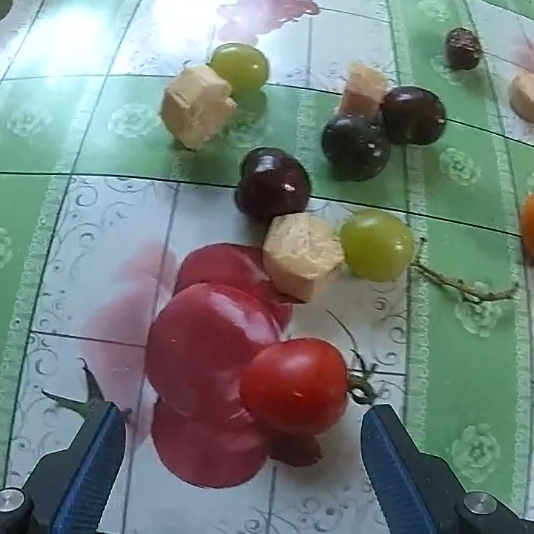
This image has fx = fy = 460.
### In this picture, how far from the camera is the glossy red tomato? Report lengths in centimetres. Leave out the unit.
13.3

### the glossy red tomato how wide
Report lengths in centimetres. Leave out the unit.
3.4

